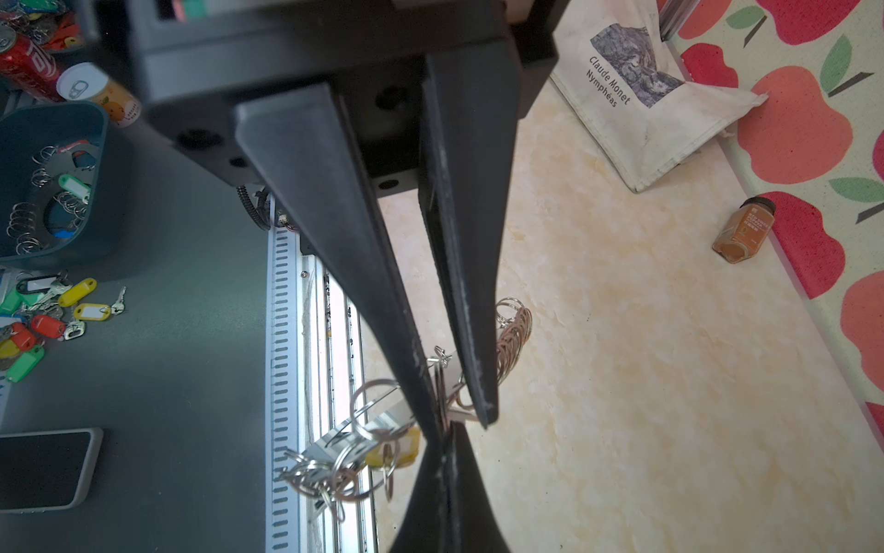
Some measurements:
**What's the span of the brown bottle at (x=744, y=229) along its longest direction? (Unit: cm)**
12 cm.

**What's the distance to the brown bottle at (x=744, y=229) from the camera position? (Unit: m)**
0.49 m.

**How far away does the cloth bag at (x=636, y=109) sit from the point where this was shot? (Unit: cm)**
52 cm.

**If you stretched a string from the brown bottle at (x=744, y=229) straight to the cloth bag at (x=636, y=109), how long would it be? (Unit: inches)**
10 in.

